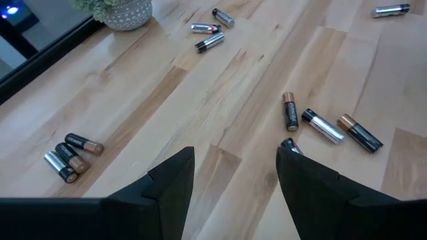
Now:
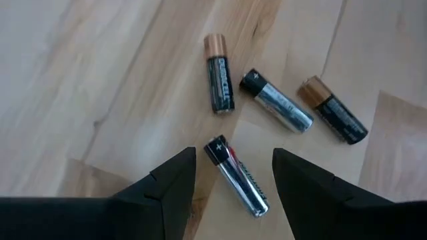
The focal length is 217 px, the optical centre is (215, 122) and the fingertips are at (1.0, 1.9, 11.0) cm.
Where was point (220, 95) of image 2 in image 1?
[290, 118]
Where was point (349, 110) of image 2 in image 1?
[369, 131]
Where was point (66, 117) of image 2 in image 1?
[211, 125]
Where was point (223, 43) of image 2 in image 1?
[293, 96]
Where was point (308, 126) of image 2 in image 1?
[341, 139]
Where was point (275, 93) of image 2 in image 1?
[320, 120]
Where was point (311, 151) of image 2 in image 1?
[346, 155]
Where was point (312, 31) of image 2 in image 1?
[346, 93]
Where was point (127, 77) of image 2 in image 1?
[241, 110]
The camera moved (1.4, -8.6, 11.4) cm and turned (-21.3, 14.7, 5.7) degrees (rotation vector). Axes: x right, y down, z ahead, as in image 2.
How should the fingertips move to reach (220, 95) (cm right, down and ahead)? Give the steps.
Same point in image 1: (290, 118)
Lens distortion: small
Corrected for the turn = (290, 118) rotated by (21.3, -14.7, -5.7) degrees = (230, 30)
Parallax in y = 30 - 95 = -65 px
Pixels from centre = 30 - 122 = -92 px
Depth = (focal length · move down - pixels from centre · move ahead) / parallax = (217 · (-8.6) - (-92) · 11.4) / (-65) = (-1866.2 - (-1048.8)) / (-65) = -817.4 / (-65) = 12.6 cm
Right of the camera = (x - centre x) · depth / focal length = (220 - 215) · 12.6 / 217 = 0.3 cm
Down from the camera = (y - centre y) · depth / focal length = (95 - 122) · 12.6 / 217 = -1.6 cm
Offset = (right, down, depth) - fingertips = (0.3, -1.6, 12.6) - (1.0, 1.9, 11.0) = (-0.7, -3.5, 1.6) cm
Between the fingers? no
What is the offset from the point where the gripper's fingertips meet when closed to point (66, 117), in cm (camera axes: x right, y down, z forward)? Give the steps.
Same point in image 1: (211, 125)
Lens distortion: small
Corrected for the turn = (211, 125) rotated by (21.3, -14.7, -5.7) degrees = (147, 42)
Parallax in x = 147 - 66 = 81 px
Pixels from centre = 147 - 215 = -68 px
Depth = (focal length · move right - pixels from centre · move ahead) / parallax = (217 · 1.4 - (-68) · 11.4) / 81 = (303.8 - (-775.2)) / 81 = 1079 / 81 = 13.3 cm
Right of the camera ≈ -9.3 cm
Down from the camera ≈ -0.3 cm
Offset = (right, down, depth) - fingertips = (-9.3, -0.3, 13.3) - (1.0, 1.9, 11.0) = (-10.3, -2.2, 2.3) cm
Between the fingers? no
